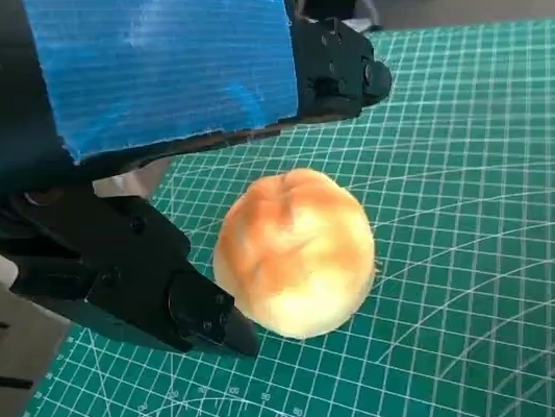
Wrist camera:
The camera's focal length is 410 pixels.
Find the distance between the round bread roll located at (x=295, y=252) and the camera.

About 16.2cm

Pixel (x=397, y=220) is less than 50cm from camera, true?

Yes

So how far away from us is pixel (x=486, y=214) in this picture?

About 19.6cm

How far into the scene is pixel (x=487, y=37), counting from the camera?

About 26.6cm

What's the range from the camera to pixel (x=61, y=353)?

About 23.2cm

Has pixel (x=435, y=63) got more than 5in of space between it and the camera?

Yes

